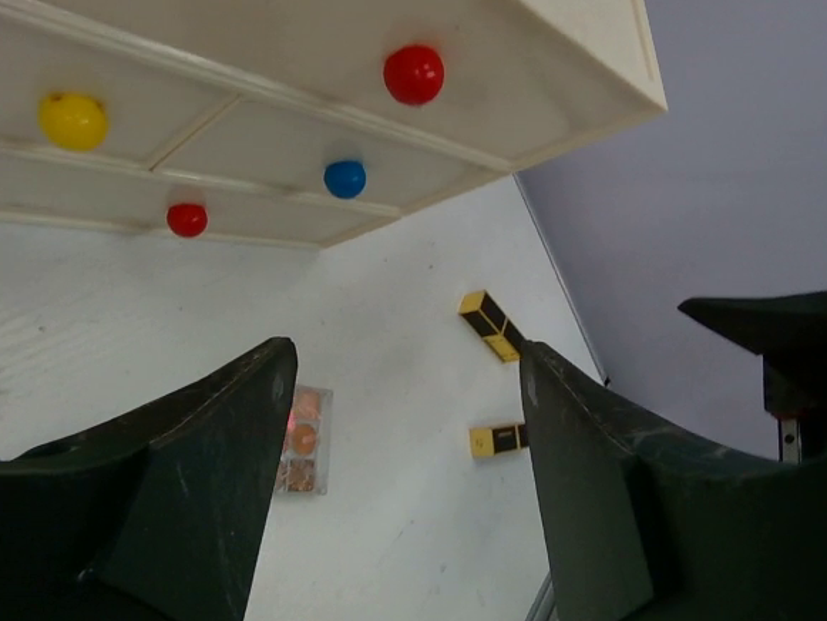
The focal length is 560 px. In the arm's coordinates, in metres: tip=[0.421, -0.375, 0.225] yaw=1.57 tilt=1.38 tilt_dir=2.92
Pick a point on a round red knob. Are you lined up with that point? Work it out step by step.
Round red knob: pixel (414, 70)
Where the gripper would land if lowered vertically: (115, 426)
Gap right in the picture: about -0.009 m (as if seen from straight overhead; perspective puts the point's pixel right of the landing spot)
Gap up in the picture: about 0.084 m
Picture right, in the arm's axes = (cos(yaw), sin(yaw)) = (cos(1.57), sin(1.57)) = (0.001, 1.000)
Picture up, in the arm's axes = (-sin(yaw), cos(yaw)) = (-1.000, 0.001)
Move = gap right * picture right + gap up * picture up = -0.009 * (0.001, 1.000) + 0.084 * (-1.000, 0.001) = (-0.084, -0.009) m
New position = tip + move = (0.421, -0.375) + (-0.084, -0.009) = (0.337, -0.384) m
Length of the move = sqrt((-0.084)^2 + (-0.009)^2) = 0.084 m
Lined up (within 0.02 m)? 0.084 >= 0.02, so no
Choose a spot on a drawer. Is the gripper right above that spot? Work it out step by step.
Drawer: pixel (266, 145)
Where the gripper would land if lowered vertically: (115, 426)
Gap right in the picture: about -0.010 m (as if seen from straight overhead; perspective puts the point's pixel right of the landing spot)
Gap up in the picture: about 0.096 m
Picture right, in the arm's axes = (cos(yaw), sin(yaw)) = (cos(1.57), sin(1.57)) = (0.001, 1.000)
Picture up, in the arm's axes = (-sin(yaw), cos(yaw)) = (-1.000, 0.001)
Move = gap right * picture right + gap up * picture up = -0.010 * (0.001, 1.000) + 0.096 * (-1.000, 0.001) = (-0.096, -0.010) m
New position = tip + move = (0.421, -0.375) + (-0.096, -0.010) = (0.325, -0.385) m
Length of the move = sqrt((-0.096)^2 + (-0.010)^2) = 0.097 m
Lined up (within 0.02 m)? 0.097 >= 0.02, so no
